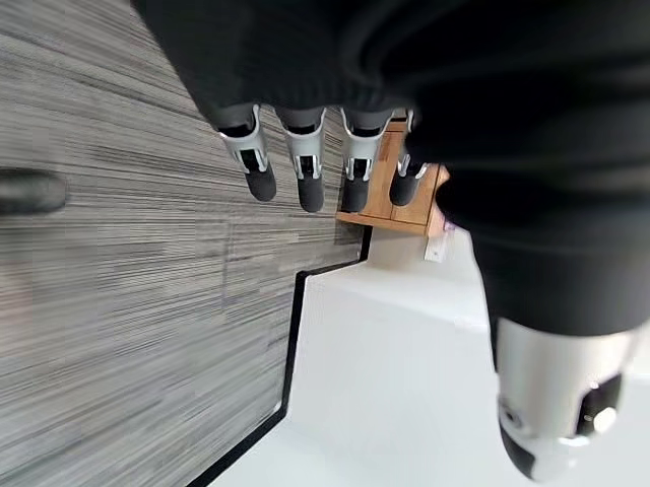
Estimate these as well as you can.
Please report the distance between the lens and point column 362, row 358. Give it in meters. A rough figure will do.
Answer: About 1.05 m.
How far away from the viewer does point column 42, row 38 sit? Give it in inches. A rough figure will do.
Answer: Depth: 17 in.
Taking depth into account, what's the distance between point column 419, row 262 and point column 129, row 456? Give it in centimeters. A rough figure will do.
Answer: Around 113 cm.
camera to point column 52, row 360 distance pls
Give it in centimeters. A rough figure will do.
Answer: Roughly 55 cm.
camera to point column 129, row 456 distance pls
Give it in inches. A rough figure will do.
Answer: Depth: 28 in.
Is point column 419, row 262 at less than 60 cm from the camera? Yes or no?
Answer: No
